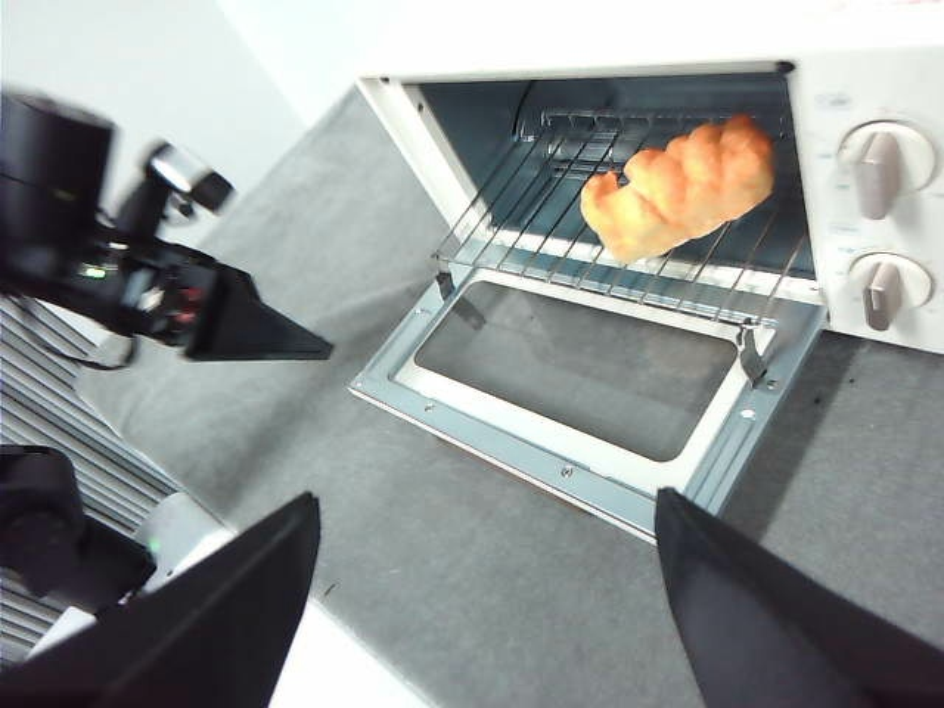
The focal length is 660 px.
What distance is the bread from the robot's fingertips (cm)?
29.4
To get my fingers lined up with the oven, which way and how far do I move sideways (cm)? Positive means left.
-8.6
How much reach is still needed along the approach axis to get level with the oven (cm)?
31.8
